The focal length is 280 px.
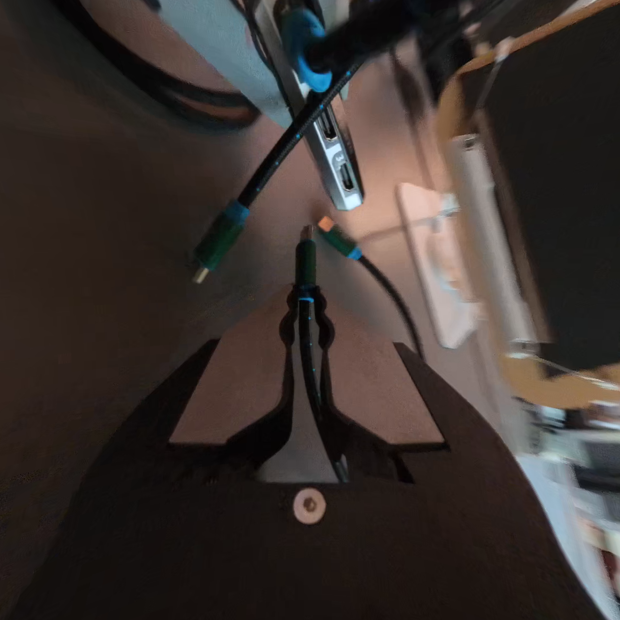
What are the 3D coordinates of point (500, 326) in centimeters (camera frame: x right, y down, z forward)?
(18.1, 1.6, 26.7)

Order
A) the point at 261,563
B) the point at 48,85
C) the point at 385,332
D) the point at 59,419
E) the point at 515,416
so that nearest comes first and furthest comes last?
1. the point at 261,563
2. the point at 59,419
3. the point at 48,85
4. the point at 385,332
5. the point at 515,416

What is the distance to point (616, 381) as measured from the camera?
0.254 m

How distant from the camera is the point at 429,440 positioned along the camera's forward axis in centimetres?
6.5

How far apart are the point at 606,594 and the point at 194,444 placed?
15.63 inches

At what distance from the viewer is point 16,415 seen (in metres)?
0.089

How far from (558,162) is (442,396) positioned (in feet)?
0.940

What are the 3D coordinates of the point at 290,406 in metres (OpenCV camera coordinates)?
(-0.005, 0.028, 0.079)

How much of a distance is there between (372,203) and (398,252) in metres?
0.063

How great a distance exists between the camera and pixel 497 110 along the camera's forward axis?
0.816 ft

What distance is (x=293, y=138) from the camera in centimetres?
11.8

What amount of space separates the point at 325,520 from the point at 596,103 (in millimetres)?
367

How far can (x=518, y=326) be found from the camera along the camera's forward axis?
254 millimetres

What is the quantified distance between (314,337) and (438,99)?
2.588 ft

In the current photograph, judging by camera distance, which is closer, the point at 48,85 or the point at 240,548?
the point at 240,548

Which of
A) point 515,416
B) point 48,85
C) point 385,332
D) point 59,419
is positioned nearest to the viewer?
point 59,419

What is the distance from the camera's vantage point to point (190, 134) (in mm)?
160

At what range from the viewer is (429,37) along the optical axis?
0.649 metres

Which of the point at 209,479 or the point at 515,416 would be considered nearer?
the point at 209,479

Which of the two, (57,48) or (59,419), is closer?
(59,419)

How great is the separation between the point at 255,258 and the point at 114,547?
14.7cm

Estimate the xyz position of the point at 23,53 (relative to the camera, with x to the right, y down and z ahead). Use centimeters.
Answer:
(-11.5, -10.3, 11.3)

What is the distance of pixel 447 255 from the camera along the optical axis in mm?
411
